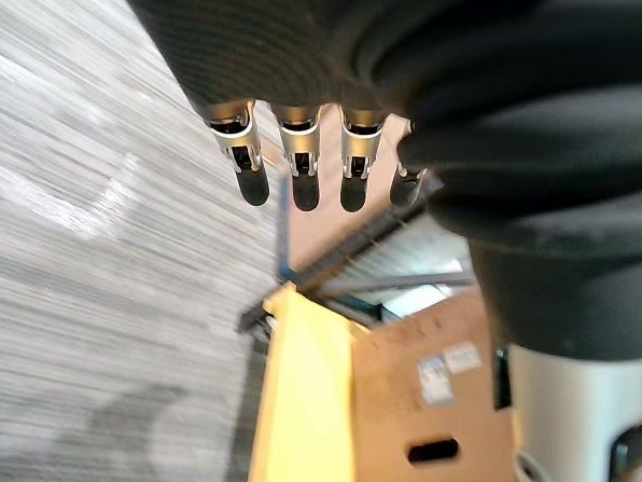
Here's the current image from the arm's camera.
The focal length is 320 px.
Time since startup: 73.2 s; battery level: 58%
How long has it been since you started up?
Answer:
It has been 73.2 s since startup.
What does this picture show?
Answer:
It shows a robotic hand with metal-jointed, dark-tipped fingers above a blurry scene with a streaked grey surface, a yellow object and a cardboard box.
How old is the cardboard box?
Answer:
I can't tell the box's age from a photo.
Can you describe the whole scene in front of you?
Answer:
A black robotic hand with metallic finger joints fills the top of the view, with a ribbed black part and a pale section running down the right side. Behind it, out of focus, are a grey streaked surface on the left, a bright yellow object at the bottom and a brown cardboard box with labels and a dark slot. Dark bars cross the middle of the view.
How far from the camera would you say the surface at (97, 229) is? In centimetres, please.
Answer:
62.6 centimetres
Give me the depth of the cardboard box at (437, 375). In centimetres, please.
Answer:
43.9 centimetres
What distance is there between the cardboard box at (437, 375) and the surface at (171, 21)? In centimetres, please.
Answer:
47.8 centimetres
